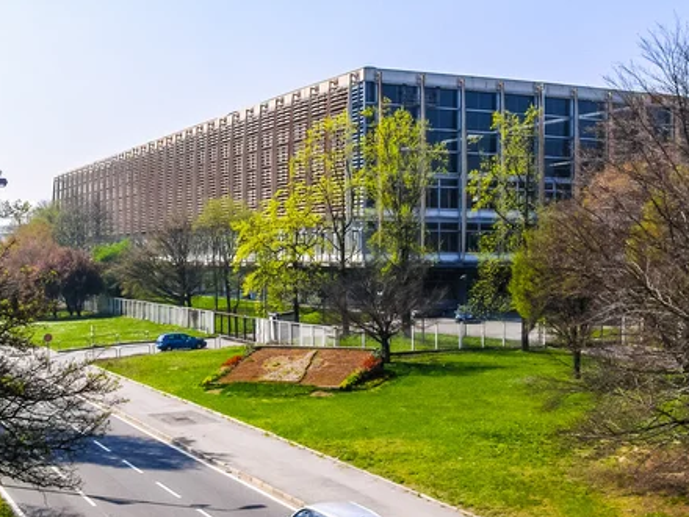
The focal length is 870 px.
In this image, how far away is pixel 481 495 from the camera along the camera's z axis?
2181cm

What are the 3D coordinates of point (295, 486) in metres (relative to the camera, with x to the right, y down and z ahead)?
(-1.33, 6.13, 23.60)

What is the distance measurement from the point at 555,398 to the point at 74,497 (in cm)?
1314

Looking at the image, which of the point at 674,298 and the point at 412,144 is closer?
the point at 674,298

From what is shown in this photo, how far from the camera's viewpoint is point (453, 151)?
73.5m

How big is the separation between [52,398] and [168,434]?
1477cm

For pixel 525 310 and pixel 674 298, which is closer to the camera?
pixel 674 298

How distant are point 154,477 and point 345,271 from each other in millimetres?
25582

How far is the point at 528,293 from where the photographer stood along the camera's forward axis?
4126cm

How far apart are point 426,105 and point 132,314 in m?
31.8

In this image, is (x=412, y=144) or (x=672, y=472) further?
(x=412, y=144)

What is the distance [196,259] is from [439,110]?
79.7 feet

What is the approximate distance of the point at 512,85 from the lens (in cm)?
7492

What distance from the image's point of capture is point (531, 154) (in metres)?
53.9

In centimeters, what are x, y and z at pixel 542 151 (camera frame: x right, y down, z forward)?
(1597, -865, 7082)

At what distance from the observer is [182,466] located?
2684 cm

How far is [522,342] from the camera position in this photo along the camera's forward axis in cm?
4997

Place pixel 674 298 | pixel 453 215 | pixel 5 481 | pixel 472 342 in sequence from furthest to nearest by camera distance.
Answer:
1. pixel 453 215
2. pixel 472 342
3. pixel 5 481
4. pixel 674 298

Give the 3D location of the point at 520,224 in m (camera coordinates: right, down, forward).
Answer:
(10.61, -2.03, 52.95)

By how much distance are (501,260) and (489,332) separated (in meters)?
4.45

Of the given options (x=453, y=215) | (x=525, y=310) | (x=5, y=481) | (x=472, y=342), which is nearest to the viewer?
(x=5, y=481)

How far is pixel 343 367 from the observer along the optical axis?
41.1 meters

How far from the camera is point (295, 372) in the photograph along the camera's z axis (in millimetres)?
41668
